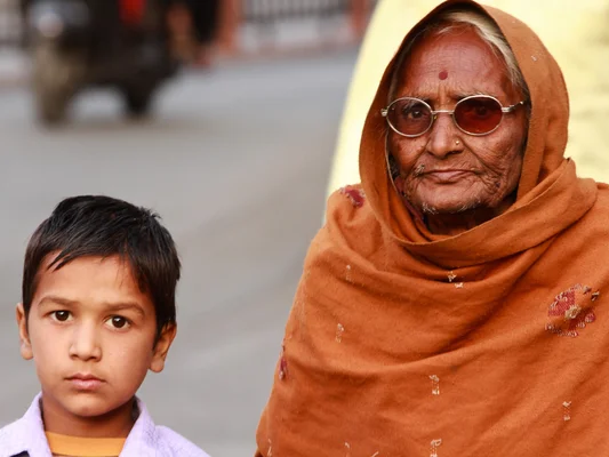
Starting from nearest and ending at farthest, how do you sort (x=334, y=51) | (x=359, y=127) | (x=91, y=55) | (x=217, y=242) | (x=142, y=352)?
1. (x=142, y=352)
2. (x=359, y=127)
3. (x=217, y=242)
4. (x=91, y=55)
5. (x=334, y=51)

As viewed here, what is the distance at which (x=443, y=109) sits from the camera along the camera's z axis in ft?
18.7

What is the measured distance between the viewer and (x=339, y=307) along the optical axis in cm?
584

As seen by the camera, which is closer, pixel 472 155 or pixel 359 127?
pixel 472 155

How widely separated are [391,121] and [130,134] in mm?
17332

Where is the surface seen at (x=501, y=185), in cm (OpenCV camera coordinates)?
(43, -9, 570)

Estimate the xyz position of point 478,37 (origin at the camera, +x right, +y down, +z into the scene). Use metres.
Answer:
(0.38, -0.42, 5.72)

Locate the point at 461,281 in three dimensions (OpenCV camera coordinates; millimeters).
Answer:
(336, 114, 5587)

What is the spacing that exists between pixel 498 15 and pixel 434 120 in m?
0.27

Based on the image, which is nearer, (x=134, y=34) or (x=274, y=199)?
(x=274, y=199)

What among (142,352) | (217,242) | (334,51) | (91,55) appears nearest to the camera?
(142,352)

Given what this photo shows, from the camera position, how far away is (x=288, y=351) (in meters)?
5.95

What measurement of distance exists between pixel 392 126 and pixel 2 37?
27746 mm

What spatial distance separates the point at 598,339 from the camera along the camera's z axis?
534 cm

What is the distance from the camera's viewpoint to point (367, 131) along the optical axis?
5.99 meters

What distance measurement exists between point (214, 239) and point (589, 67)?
9680 millimetres

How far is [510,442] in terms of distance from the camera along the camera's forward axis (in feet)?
17.5

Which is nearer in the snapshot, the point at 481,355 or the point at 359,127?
the point at 481,355

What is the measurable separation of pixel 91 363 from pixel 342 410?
749mm

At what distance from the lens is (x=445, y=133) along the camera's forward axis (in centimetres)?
568

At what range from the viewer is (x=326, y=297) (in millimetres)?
5880

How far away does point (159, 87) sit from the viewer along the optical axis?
24565 mm

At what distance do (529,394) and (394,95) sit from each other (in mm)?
904
